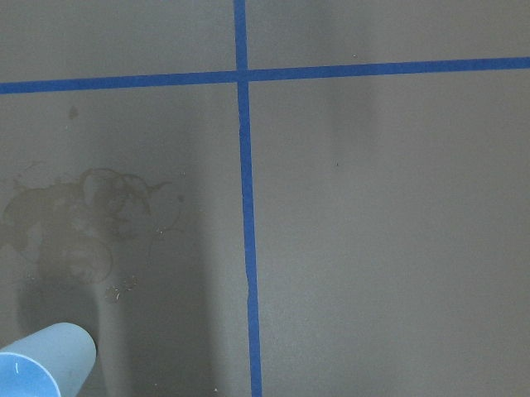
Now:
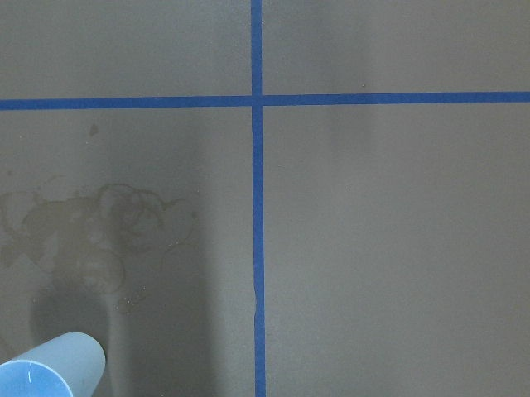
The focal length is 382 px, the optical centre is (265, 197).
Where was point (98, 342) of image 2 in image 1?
[87, 332]
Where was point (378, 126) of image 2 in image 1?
[372, 99]
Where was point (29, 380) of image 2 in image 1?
[16, 372]
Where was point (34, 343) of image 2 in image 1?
[21, 334]
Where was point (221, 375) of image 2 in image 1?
[215, 363]
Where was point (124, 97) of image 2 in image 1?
[103, 77]
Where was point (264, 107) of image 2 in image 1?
[250, 83]
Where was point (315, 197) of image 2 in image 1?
[306, 176]
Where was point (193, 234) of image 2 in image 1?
[181, 219]
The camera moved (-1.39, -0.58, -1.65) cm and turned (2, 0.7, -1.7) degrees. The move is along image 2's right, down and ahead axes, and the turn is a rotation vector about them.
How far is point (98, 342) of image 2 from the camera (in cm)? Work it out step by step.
Same point in image 1: (87, 332)
Lens distortion: small
Without the rotation = (87, 332) rotated by (-2, -0.7, 1.7) degrees = (75, 342)
Parallax in x = 75 − 98 = -23 px
Pixels from centre = 75 − 265 = -190 px
Depth = (focal length × move right − pixels from centre × move ahead) ÷ parallax = (382 × (-1.39) − (-190) × (-1.65)) ÷ (-23) = (-530.98 − 313.5) ÷ (-23) = -844.48 ÷ (-23) = 36.7 cm
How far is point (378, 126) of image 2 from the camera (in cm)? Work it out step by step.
Same point in image 1: (372, 99)
Lens distortion: small
Without the rotation = (372, 99) rotated by (-2, -0.7, 1.7) degrees = (369, 116)
Parallax in y = 116 − 126 = -10 px
Pixels from centre = 116 − 197 = -81 px
Depth = (focal length × move down − pixels from centre × move ahead) ÷ parallax = (382 × (-0.58) − (-81) × (-1.65)) ÷ (-10) = (-221.56 − 133.65) ÷ (-10) = -355.21 ÷ (-10) = 35.5 cm
